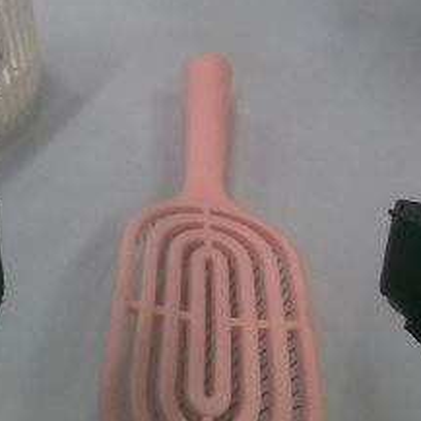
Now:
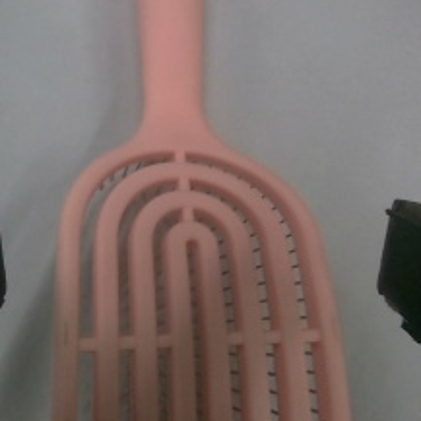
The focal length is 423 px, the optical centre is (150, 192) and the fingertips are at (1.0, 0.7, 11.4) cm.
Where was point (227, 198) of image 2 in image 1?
[237, 237]
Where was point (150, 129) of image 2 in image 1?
[186, 193]
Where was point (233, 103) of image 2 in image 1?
[252, 193]
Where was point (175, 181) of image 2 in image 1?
[201, 224]
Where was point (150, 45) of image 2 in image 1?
[191, 145]
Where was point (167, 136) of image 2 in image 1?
[198, 199]
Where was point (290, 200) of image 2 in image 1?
[282, 241]
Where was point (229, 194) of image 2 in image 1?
[238, 235]
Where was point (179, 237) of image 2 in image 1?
[200, 255]
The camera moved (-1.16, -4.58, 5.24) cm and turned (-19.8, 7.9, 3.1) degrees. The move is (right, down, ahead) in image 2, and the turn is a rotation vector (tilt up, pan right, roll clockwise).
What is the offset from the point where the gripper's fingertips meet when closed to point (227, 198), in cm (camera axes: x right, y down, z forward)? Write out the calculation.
In image 1: (237, 237)
Lens distortion: small
Without the rotation = (237, 237) rotated by (19.8, -7.9, -3.1) degrees = (177, 86)
Disparity in y = 86 - 198 = -112 px
Pixels from centre = 86 - 192 = -106 px
Depth = (focal length * move down - pixels from centre * move ahead) / disparity = (423 * (-4.58) - (-106) * 5.24) / (-112) = (-1937.34 - (-555.44)) / (-112) = -1381.9 / (-112) = 12.3 cm
Right of the camera = (x - centre x) * depth / focal length = (227 - 150) * 12.3 / 423 = 2.2 cm
Down from the camera = (y - centre y) * depth / focal length = (198 - 192) * 12.3 / 423 = 0.2 cm
Offset = (right, down, depth) - fingertips = (2.2, 0.2, 12.3) - (1.0, 0.7, 11.4) = (1.2, -0.5, 0.9) cm
Is that point where the fingertips would close? maybe
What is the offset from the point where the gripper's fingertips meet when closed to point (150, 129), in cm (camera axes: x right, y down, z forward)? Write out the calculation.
In image 1: (186, 193)
Lens distortion: small
Without the rotation = (186, 193) rotated by (19.8, -7.9, -3.1) degrees = (123, 40)
Disparity in y = 40 - 129 = -89 px
Pixels from centre = 40 - 192 = -152 px
Depth = (focal length * move down - pixels from centre * move ahead) / disparity = (423 * (-4.58) - (-152) * 5.24) / (-89) = (-1937.34 - (-796.48)) / (-89) = -1140.86 / (-89) = 12.8 cm
Right of the camera = (x - centre x) * depth / focal length = (150 - 150) * 12.8 / 423 = 0.0 cm
Down from the camera = (y - centre y) * depth / focal length = (129 - 192) * 12.8 / 423 = -1.9 cm
Offset = (right, down, depth) - fingertips = (0.0, -1.9, 12.8) - (1.0, 0.7, 11.4) = (-1.0, -2.6, 1.4) cm
Is that point where the fingertips would close? no
